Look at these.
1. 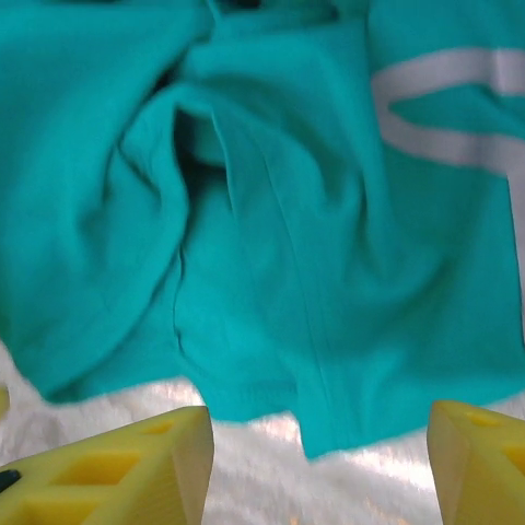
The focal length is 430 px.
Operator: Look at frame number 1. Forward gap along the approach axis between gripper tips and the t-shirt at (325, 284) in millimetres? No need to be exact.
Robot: ~58 mm
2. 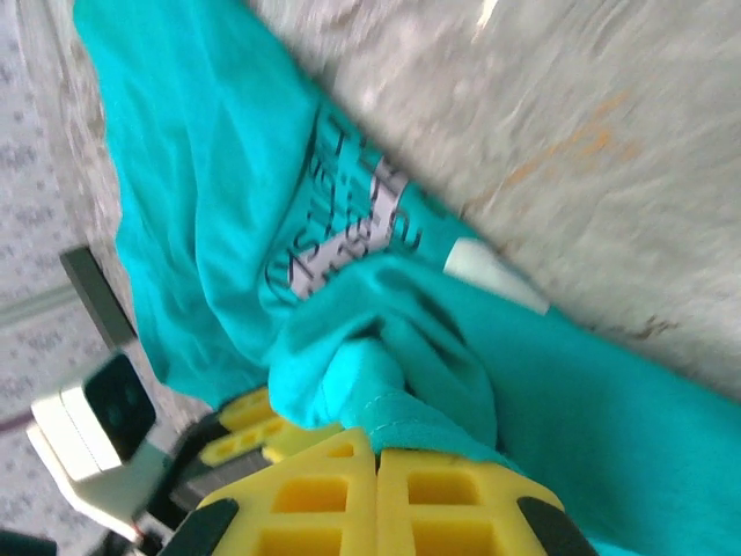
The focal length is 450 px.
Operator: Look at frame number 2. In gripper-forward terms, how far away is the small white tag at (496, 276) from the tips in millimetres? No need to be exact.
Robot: ~51 mm
